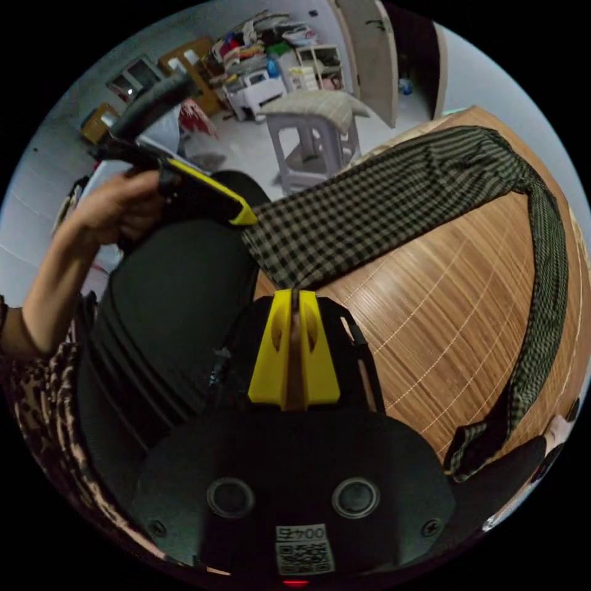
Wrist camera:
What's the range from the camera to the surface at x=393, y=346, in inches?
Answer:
6.7 inches
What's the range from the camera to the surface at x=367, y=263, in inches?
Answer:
7.6 inches
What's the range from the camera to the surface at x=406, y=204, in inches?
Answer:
7.4 inches
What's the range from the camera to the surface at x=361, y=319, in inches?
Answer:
7.3 inches
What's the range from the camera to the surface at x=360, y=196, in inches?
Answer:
8.0 inches
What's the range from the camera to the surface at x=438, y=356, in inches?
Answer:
6.0 inches
